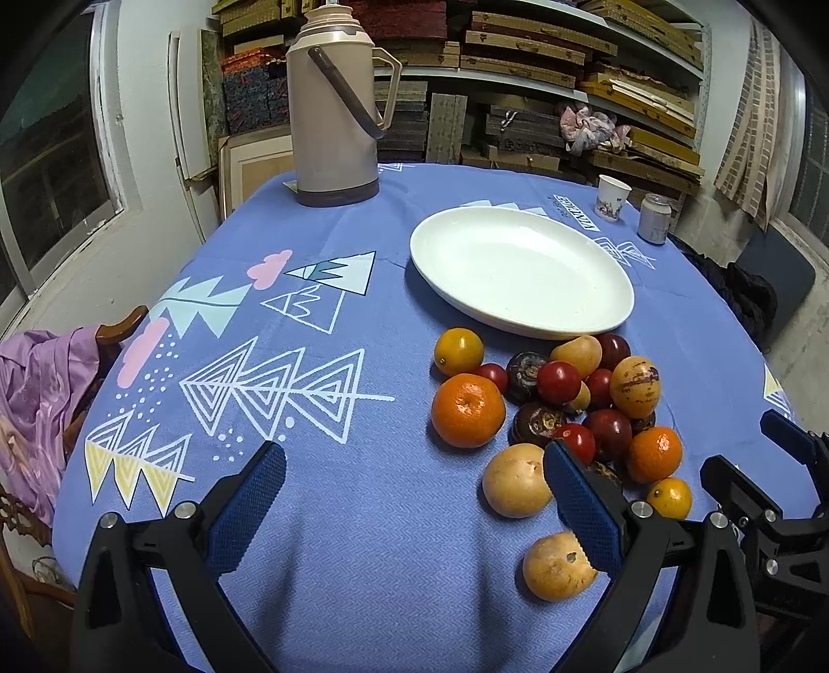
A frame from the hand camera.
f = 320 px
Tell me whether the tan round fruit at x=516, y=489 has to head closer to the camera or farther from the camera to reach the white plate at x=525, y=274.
farther
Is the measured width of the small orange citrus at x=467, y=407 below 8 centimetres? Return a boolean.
true
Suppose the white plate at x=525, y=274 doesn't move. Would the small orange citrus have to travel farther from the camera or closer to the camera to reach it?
farther
